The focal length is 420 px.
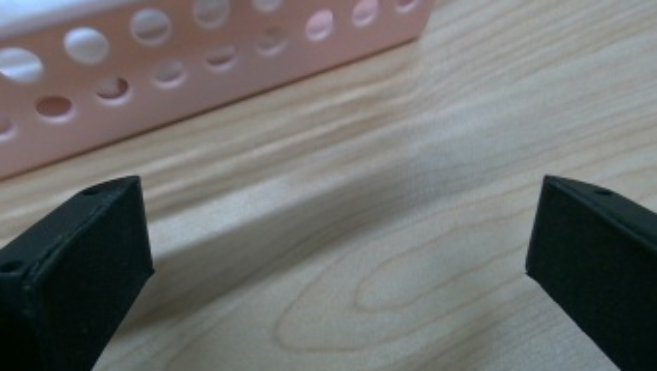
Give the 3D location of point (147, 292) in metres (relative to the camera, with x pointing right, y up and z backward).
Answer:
(-0.046, -0.027, -0.104)

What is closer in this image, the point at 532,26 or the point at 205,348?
the point at 205,348

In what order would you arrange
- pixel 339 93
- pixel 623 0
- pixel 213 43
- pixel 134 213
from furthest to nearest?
1. pixel 623 0
2. pixel 339 93
3. pixel 213 43
4. pixel 134 213

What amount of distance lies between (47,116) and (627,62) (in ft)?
0.60

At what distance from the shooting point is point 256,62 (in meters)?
0.12

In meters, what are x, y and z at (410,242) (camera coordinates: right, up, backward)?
(0.022, -0.015, -0.115)

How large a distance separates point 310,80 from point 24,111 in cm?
8.2

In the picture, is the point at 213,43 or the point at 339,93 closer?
the point at 213,43

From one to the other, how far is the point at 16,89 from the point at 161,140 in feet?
0.13

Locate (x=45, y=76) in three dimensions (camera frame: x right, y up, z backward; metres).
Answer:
(-0.066, 0.025, -0.094)

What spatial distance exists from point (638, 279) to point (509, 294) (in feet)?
0.14

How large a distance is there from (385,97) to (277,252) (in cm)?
6.3

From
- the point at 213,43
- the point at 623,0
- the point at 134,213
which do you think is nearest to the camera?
the point at 134,213

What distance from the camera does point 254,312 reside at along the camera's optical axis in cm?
10.4

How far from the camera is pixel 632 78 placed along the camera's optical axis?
148 mm

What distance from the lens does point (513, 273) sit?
112mm

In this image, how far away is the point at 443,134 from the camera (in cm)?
13.3

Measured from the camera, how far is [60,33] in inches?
3.40

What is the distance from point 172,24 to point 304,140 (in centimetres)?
5.0

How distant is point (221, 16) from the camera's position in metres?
0.10

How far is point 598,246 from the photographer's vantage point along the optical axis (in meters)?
0.08

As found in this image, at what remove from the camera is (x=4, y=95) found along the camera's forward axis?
3.67 inches

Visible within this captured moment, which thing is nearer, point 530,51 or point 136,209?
point 136,209
